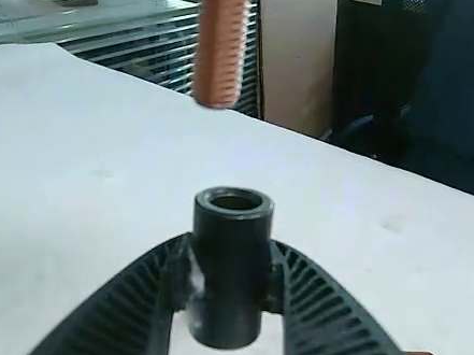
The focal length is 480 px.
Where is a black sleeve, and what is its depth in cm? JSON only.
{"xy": [232, 224], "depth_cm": 11.3}
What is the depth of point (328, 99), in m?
1.47
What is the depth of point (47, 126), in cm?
49.2
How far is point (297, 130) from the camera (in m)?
1.34
